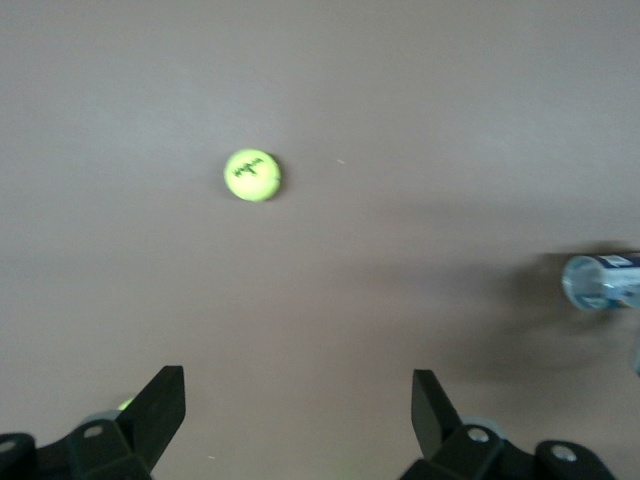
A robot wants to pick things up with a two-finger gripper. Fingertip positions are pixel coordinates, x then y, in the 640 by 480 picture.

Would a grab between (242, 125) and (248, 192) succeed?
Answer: No

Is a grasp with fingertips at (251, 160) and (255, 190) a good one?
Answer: No

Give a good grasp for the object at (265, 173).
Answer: [[247, 142], [259, 207]]

